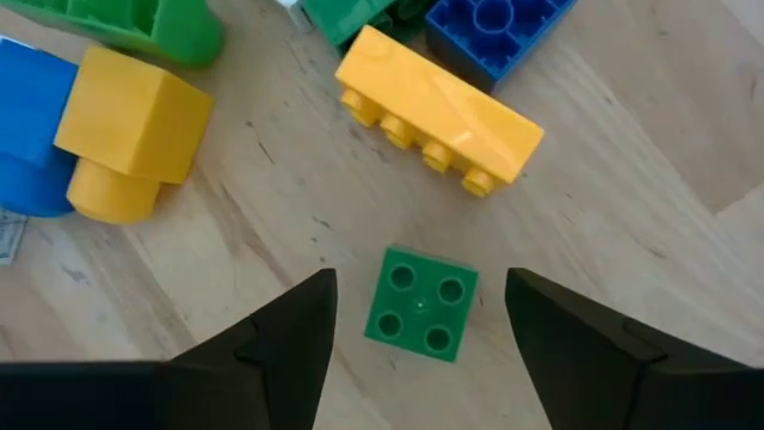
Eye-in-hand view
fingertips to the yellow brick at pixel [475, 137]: 4.5cm
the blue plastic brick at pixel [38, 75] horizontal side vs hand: left
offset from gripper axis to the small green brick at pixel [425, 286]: right by 0.3cm; down by 1.0cm
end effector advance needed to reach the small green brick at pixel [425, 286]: 1.4cm
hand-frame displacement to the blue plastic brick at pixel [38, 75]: left by 13.0cm; up by 5.5cm; forward by 4.4cm
